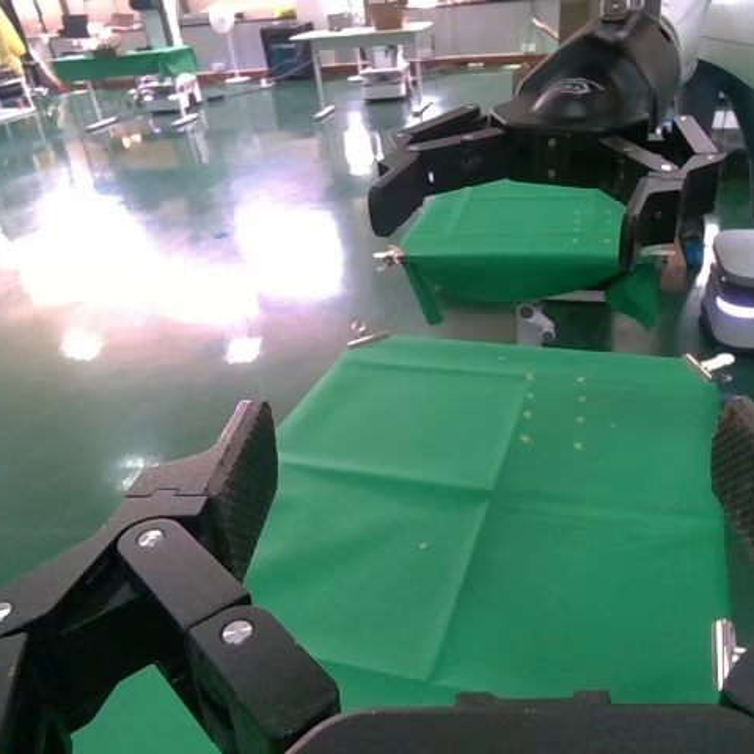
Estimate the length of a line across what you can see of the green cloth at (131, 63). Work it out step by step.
Physical size ≈ 120.8 cm
Edge pixels: (56, 71), (195, 58)
Size in pixels = √((195 − 56)² + (71 − 58)²) = 140 px
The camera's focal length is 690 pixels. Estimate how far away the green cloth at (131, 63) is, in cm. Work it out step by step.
Distance = focal length × physical size / size in pixels = 690 × 120.8 / 140 = 595.4 cm
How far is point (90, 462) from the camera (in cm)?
202.6
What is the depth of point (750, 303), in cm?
214.2
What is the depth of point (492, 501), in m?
0.82
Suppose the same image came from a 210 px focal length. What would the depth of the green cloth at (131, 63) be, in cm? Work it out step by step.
Distance = focal length × physical size / size in pixels = 210 × 120.8 / 140 = 181.2 cm
